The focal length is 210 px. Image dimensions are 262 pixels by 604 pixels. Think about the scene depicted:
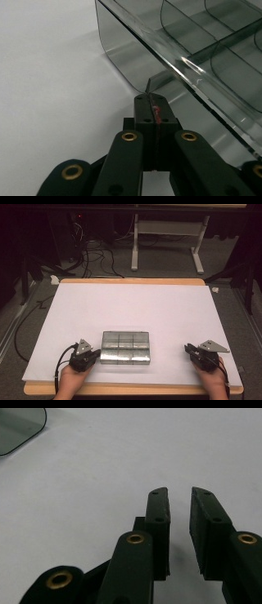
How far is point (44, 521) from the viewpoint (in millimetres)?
142

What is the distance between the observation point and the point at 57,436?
0.193 metres

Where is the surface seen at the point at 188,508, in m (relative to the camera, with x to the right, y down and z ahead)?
(0.036, 0.002, 0.132)

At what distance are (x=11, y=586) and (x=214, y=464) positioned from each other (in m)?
0.146

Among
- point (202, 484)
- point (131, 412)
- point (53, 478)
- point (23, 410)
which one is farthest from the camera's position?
point (131, 412)

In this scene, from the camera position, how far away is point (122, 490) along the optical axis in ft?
0.486

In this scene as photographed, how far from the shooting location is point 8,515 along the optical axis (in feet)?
0.488

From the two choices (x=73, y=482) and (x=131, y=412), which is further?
(x=131, y=412)

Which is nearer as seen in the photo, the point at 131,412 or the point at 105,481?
the point at 105,481

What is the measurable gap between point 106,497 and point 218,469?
0.271 feet

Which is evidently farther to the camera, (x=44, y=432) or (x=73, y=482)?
(x=44, y=432)

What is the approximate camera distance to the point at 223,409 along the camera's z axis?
19.2 centimetres

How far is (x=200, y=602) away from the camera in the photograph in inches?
3.98

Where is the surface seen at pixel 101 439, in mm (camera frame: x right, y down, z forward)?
(-24, -57, 185)

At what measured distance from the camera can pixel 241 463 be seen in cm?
14.9

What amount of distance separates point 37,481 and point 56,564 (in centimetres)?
6.8

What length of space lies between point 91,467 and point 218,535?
12.0cm

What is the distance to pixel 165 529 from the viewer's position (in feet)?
0.244

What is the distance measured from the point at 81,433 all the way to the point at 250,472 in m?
0.143

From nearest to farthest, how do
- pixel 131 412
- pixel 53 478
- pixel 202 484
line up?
1. pixel 202 484
2. pixel 53 478
3. pixel 131 412

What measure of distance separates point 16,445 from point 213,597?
0.616ft

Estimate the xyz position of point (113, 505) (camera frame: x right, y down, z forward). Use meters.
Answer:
(-0.011, 0.000, 0.142)

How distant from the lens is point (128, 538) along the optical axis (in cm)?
7.1
